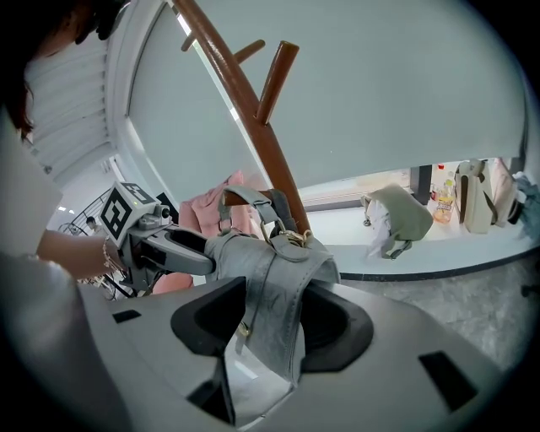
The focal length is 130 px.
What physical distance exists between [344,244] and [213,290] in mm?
636

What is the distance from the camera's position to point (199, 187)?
1.157 metres

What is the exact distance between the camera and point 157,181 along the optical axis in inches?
62.83

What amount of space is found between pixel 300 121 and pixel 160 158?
5.493 feet

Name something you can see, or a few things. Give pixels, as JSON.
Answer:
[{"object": "ledge", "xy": [472, 245]}, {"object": "green bag", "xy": [396, 215]}]

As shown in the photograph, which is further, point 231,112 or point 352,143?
point 231,112

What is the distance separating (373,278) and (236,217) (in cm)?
88.6

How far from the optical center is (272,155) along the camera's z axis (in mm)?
161

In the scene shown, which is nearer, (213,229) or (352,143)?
(352,143)

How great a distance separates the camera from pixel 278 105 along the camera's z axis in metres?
0.472

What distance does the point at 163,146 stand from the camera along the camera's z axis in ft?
3.429

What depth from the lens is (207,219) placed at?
2.785ft

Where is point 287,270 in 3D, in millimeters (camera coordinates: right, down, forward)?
(12, 40, 87)

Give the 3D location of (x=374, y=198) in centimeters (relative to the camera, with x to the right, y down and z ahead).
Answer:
(45.6, -7.1, 47.6)

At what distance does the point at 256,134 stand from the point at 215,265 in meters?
0.181

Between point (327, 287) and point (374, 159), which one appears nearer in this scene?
point (327, 287)

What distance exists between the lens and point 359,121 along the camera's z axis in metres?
0.377

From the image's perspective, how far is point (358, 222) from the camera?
2.019 feet
